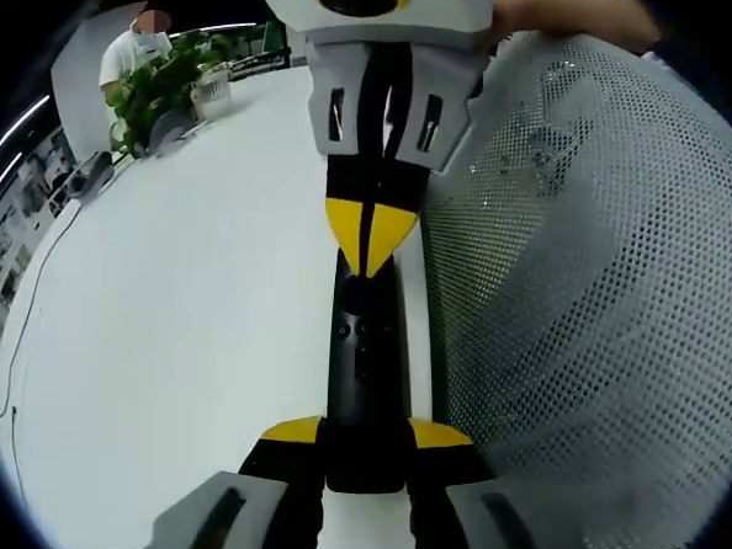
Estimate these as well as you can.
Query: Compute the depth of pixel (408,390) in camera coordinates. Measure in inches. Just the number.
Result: 5.2
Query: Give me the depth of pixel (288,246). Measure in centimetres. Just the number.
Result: 19.9
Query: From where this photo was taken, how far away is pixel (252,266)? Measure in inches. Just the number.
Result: 7.4
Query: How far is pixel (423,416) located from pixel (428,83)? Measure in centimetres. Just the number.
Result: 16.6
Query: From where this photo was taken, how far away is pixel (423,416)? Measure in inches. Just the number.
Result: 4.9
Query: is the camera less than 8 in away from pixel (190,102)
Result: No.
